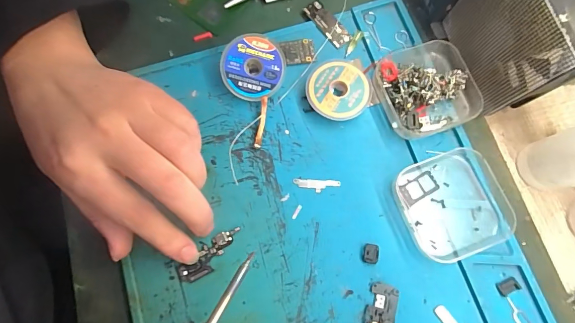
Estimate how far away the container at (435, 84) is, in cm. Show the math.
Opposite edges: (383, 110), (468, 69)
True size ≈ 6.7 cm
Size in pixels = √((468 - 383)² + (110 - 69)²) = 94 px
Focal length ≈ 350 px
Depth = focal length · true size / size in pixels = 350 · 6.7 / 94 = 24.9 cm
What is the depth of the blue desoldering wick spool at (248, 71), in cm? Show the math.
Opposite edges: (252, 34), (252, 101)
True size ≈ 4.9 cm
Size in pixels = 101 - 34 = 67 px
Depth = focal length · true size / size in pixels = 350 · 4.9 / 67 = 25.6 cm
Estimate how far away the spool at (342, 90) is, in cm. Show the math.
Opposite edges: (305, 90), (371, 90)
True size ≈ 4.7 cm
Size in pixels = 371 - 305 = 66 px
Depth = focal length · true size / size in pixels = 350 · 4.7 / 66 = 24.9 cm
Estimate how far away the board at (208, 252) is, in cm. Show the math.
Opposite edges: (179, 279), (240, 228)
True size ≈ 5.2 cm
Size in pixels = √((240 - 179)² + (279 - 228)²) = 80 px
Depth = focal length · true size / size in pixels = 350 · 5.2 / 80 = 22.8 cm
